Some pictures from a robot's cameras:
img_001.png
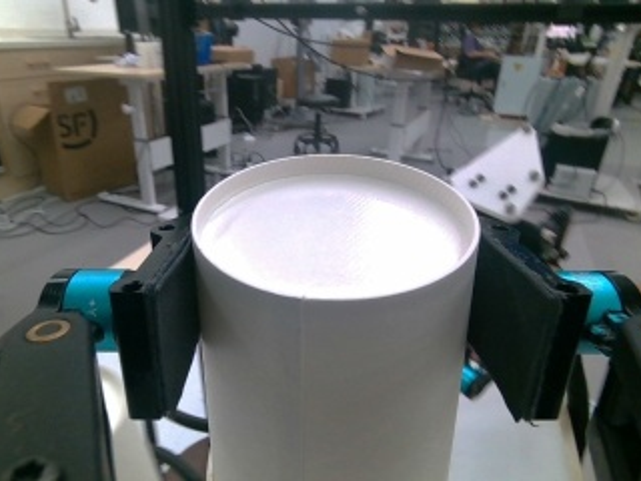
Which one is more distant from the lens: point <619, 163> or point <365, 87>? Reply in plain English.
Farther: point <365, 87>
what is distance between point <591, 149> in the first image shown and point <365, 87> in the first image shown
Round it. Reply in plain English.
3.1 m
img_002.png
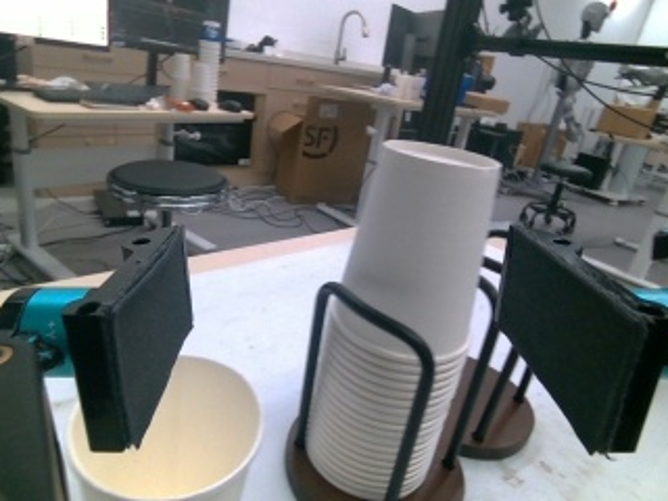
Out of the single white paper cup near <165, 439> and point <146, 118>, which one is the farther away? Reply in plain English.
It's point <146, 118>.
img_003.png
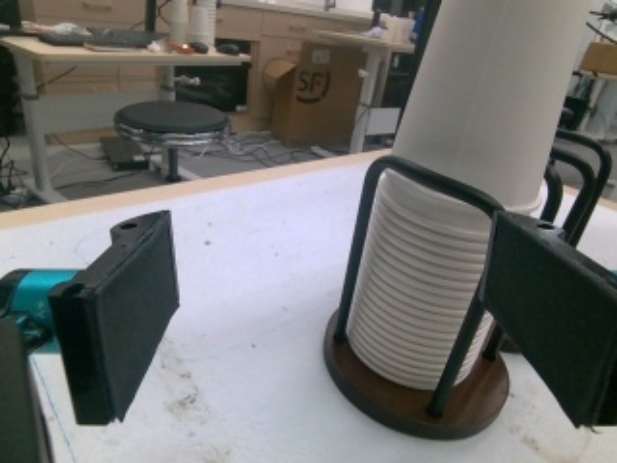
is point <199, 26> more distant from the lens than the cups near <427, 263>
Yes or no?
Yes
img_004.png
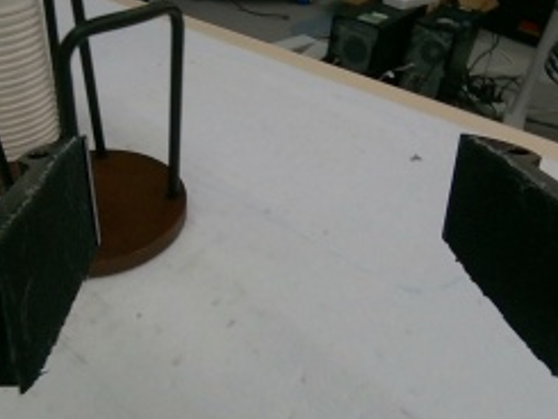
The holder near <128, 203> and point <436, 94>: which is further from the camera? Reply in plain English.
Point <436, 94> lies farther out.
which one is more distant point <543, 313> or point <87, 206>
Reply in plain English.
point <87, 206>
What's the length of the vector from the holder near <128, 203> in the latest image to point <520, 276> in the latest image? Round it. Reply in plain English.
~0.2 m
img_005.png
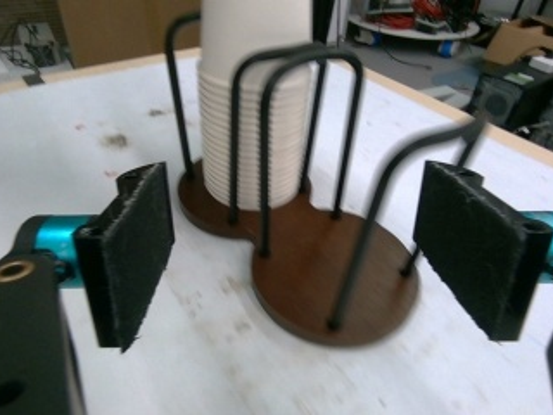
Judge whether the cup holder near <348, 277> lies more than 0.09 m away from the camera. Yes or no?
Yes
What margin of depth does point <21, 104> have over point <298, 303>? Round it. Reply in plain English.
0.2 m behind.
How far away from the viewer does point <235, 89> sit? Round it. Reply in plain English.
Around 0.2 m.
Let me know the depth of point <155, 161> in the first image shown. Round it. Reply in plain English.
Point <155, 161> in the first image shown sits about 2.2 m away.
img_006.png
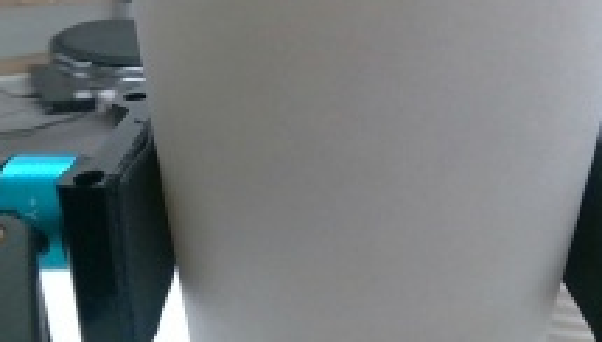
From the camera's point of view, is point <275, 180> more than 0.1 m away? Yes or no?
No
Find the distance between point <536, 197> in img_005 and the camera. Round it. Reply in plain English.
Maybe 0.3 m.
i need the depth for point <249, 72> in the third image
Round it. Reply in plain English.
Depth: 2.8 m.
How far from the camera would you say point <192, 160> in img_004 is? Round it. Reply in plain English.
Somewhere near 0.3 m.
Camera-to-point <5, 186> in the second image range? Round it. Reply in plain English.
Maybe 2.2 m.
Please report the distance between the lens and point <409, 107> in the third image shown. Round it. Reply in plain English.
Roughly 0.2 m.
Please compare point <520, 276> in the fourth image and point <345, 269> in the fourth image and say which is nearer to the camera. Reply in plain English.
That's point <520, 276> in the fourth image.
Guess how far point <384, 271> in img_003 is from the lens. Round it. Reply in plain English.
0.2 m.
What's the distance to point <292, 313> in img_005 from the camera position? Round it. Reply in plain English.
That's 0.2 m.
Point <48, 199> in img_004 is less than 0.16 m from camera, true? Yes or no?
Yes
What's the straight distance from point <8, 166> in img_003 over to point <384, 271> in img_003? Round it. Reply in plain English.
They're about 2.2 m apart.
